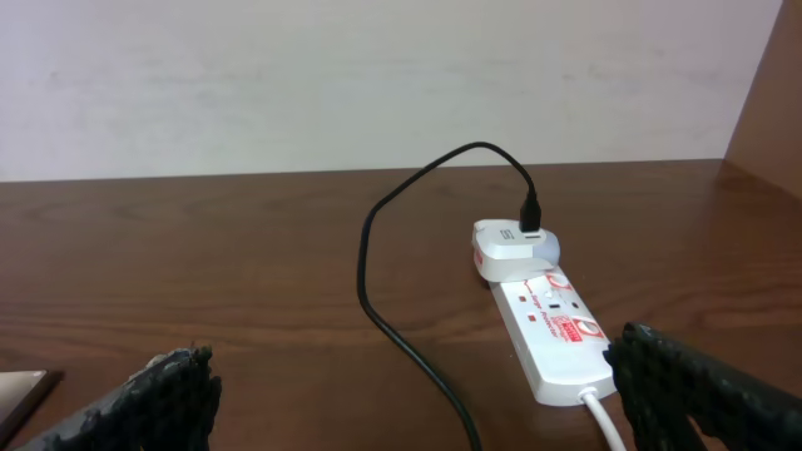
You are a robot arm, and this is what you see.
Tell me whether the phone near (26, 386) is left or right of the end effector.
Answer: Left.
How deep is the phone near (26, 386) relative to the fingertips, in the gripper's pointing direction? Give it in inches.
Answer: Around 5.2 inches.
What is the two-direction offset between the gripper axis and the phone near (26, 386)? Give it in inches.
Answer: 10.0 inches to the left, 5.7 inches down.
